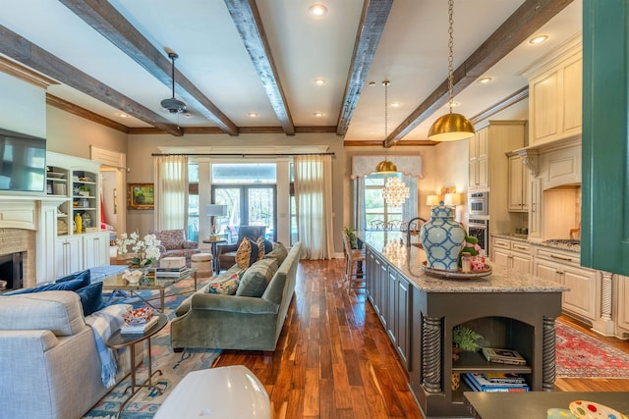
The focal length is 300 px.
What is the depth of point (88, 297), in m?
2.15
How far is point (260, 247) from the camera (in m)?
4.28
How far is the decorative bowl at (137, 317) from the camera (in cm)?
217.0
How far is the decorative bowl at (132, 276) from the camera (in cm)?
348.6
